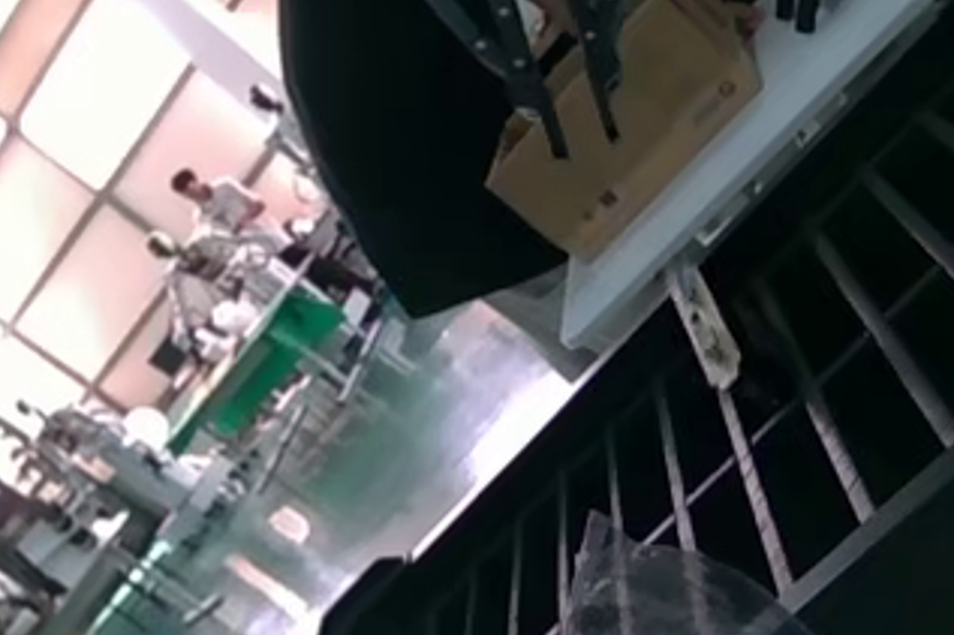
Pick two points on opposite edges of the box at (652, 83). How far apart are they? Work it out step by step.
Real span: about 33.8 cm
Endpoints: (524, 218), (726, 7)
Span in the image = sqrt((726 - 524)^2 + (218 - 7)^2) = 292 px
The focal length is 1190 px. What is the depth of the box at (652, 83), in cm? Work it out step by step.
Depth = focal length * real span / span in the image = 1190 * 33.8 / 292 = 137.7 cm
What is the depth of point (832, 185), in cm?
61.2
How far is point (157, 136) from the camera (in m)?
7.402
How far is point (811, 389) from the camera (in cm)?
49.8
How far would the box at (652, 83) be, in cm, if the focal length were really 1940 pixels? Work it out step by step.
Depth = focal length * real span / span in the image = 1940 * 33.8 / 292 = 224.6 cm
